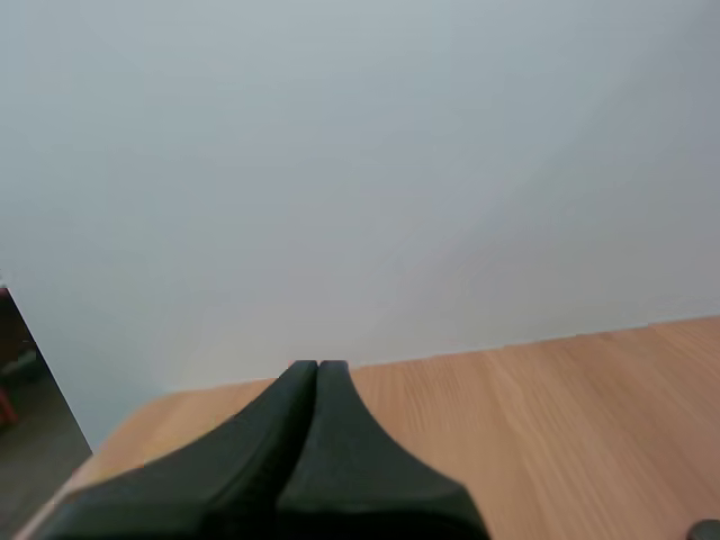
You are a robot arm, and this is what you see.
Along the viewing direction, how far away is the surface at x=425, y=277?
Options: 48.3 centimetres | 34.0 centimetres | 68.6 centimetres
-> 48.3 centimetres
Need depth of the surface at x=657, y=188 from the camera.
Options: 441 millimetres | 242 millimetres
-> 441 millimetres
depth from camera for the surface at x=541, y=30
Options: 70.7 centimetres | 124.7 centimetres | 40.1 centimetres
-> 40.1 centimetres
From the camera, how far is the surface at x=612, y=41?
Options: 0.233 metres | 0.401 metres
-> 0.401 metres
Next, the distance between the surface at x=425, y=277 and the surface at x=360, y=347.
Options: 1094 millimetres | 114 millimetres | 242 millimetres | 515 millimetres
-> 114 millimetres
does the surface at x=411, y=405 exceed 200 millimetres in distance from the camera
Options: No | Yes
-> Yes
